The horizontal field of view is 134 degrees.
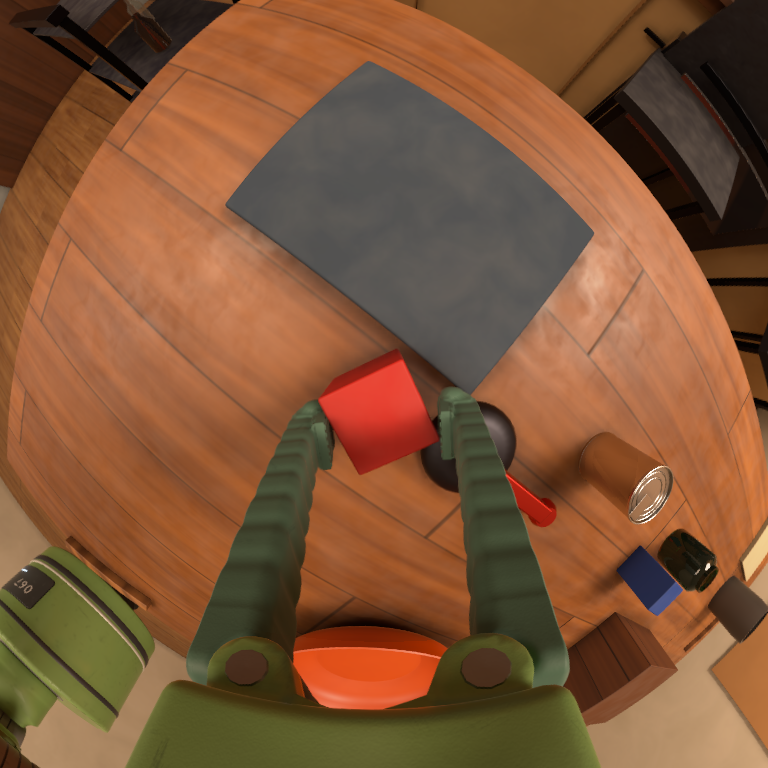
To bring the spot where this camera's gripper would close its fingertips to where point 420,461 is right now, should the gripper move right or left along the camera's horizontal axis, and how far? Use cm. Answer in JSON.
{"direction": "right", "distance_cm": 3.2}

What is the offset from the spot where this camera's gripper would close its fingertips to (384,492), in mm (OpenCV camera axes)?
(0, 73, 63)

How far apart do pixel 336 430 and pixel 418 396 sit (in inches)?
2.24

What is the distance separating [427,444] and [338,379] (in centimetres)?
8.5

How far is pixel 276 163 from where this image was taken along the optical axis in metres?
0.215

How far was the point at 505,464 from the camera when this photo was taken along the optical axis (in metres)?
0.275

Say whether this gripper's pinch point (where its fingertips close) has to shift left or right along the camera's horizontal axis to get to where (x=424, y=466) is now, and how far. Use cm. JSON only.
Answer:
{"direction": "right", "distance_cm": 3.5}

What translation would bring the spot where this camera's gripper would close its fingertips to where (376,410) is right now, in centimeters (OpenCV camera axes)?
(-0.5, -1.1, -2.6)

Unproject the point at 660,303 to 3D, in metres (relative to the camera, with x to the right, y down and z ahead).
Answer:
(0.297, -0.086, 0.257)

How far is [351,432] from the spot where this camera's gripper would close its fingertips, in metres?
0.032

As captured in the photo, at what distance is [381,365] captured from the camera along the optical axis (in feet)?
0.697

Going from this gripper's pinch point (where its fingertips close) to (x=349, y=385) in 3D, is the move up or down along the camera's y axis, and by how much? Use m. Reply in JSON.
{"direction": "up", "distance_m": 0.027}

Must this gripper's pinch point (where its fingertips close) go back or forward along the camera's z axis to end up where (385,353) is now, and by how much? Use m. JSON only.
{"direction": "forward", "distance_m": 0.034}

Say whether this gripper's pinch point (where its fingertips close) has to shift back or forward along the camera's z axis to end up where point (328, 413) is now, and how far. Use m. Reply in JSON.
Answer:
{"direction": "back", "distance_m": 0.026}

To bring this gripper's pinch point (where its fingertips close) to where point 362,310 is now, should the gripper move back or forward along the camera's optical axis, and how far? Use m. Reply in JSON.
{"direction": "forward", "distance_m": 0.029}

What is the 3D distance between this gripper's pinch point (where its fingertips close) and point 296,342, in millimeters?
102

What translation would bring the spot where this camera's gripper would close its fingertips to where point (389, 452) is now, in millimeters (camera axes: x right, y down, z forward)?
(3, 17, -20)

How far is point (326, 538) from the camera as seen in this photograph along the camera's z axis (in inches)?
12.05

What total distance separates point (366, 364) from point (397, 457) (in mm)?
80

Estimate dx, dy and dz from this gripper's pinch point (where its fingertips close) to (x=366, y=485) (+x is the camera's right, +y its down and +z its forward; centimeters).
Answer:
(-1.7, 6.6, 6.1)
